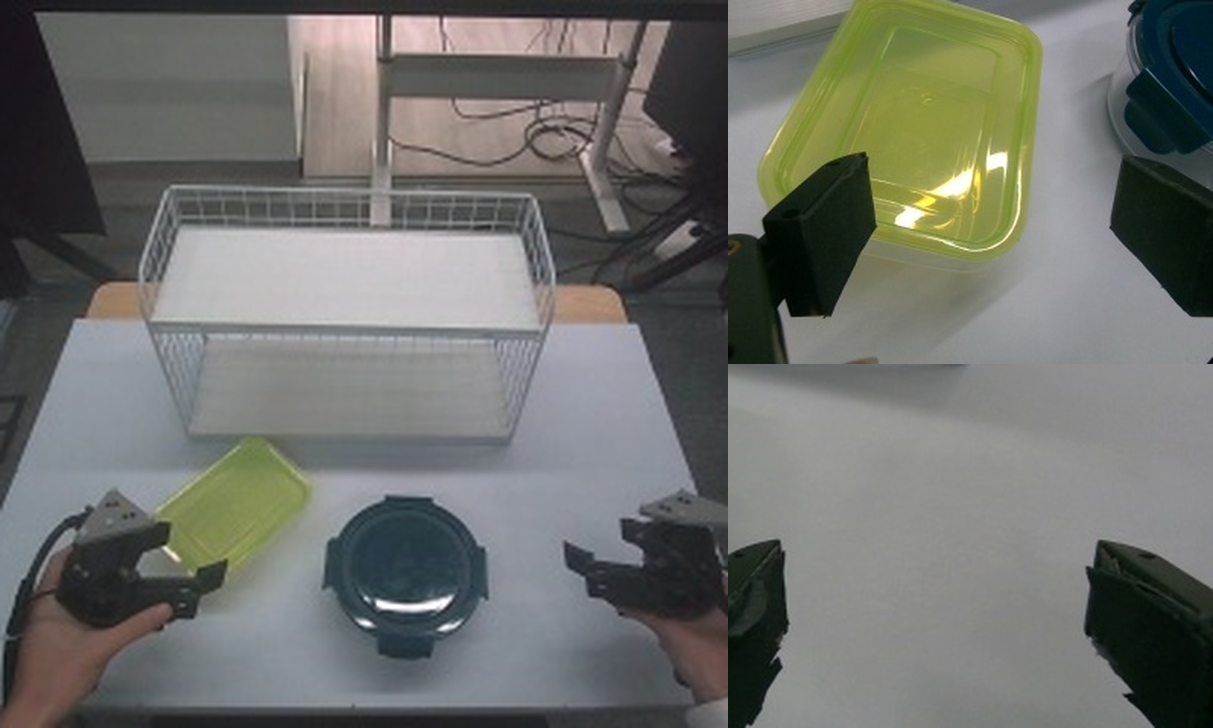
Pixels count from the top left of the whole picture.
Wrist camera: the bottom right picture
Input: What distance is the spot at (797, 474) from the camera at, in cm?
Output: 21.2
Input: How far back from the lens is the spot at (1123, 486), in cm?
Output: 21.1
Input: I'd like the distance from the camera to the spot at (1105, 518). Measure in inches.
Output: 8.0
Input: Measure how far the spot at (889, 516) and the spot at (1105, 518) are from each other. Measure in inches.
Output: 3.7
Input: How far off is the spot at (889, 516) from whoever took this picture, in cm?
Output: 20.0
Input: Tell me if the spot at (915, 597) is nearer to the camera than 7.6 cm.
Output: No.
